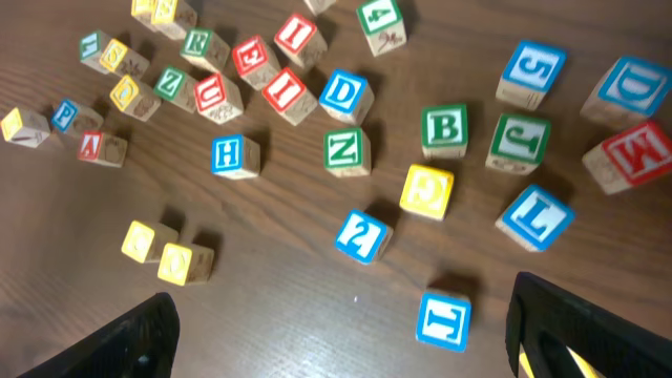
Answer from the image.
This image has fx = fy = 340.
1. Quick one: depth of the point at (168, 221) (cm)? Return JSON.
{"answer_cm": 33.0}
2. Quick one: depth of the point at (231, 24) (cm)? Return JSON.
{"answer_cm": 34.9}
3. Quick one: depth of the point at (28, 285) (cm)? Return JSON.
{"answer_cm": 37.6}
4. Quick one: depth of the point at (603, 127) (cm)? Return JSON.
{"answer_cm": 22.9}
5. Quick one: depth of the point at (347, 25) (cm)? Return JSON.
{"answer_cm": 30.6}
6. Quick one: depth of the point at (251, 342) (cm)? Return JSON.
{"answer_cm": 28.1}
